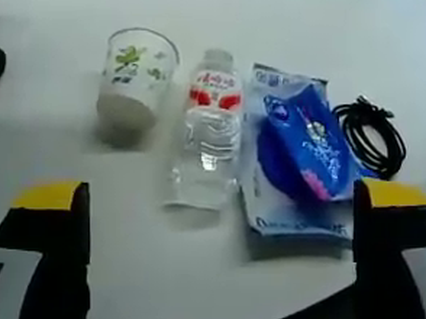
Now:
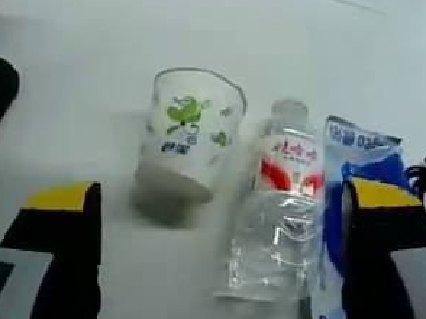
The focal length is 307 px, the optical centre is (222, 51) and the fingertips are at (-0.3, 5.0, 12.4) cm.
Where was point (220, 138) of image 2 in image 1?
[155, 73]
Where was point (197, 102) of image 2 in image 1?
[137, 49]
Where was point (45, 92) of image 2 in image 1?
[26, 65]
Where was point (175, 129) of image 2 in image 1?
[121, 68]
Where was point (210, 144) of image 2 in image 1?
[147, 76]
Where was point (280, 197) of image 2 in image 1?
[206, 115]
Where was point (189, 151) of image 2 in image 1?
[131, 81]
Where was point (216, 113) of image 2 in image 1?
[151, 56]
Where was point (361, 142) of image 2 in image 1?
[286, 83]
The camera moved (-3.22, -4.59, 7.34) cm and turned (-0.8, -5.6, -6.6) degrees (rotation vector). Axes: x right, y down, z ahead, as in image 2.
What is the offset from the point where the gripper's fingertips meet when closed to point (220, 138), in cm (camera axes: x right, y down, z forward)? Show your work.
In image 1: (155, 73)
Lens distortion: small
With the camera's turn undone = (155, 73) rotated by (0.8, 5.6, 6.6) degrees = (184, 62)
Shift in y = 62 - 138 = -76 px
Pixels from centre = 62 - 51 = 11 px
Depth = (focal length · move down - pixels from centre · move ahead) / shift = (307 · (-4.59) - 11 · 7.34) / (-76) = (-1409.13 - 80.74) / (-76) = -1489.87 / (-76) = 19.6 cm
Right of the camera = (x - centre x) · depth / focal length = (220 - 222) · 19.6 / 307 = -0.1 cm
Down from the camera = (y - centre y) · depth / focal length = (138 - 51) · 19.6 / 307 = 5.6 cm
From the fingertips = (right, down, depth) - fingertips = (-0.1, 5.6, 19.6) - (-0.3, 5.0, 12.4) = (0.2, 0.6, 7.2) cm
Would the fingertips close on that exact spot? no
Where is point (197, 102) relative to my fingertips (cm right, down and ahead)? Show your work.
In image 1: (137, 49)
Lens distortion: small
With the camera's turn undone = (137, 49) rotated by (0.8, 5.6, 6.6) degrees = (169, 37)
Shift in y = 37 - 102 = -65 px
Pixels from centre = 37 - 51 = -14 px
Depth = (focal length · move down - pixels from centre · move ahead) / shift = (307 · (-4.59) - (-14) · 7.34) / (-65) = (-1409.13 - (-102.76)) / (-65) = -1306.37 / (-65) = 20.1 cm
Right of the camera = (x - centre x) · depth / focal length = (197 - 222) · 20.1 / 307 = -1.6 cm
Down from the camera = (y - centre y) · depth / focal length = (102 - 51) · 20.1 / 307 = 3.3 cm
From the fingertips = (right, down, depth) - fingertips = (-1.6, 3.3, 20.1) - (-0.3, 5.0, 12.4) = (-1.3, -1.7, 7.7) cm
Would the fingertips close on that exact spot? no
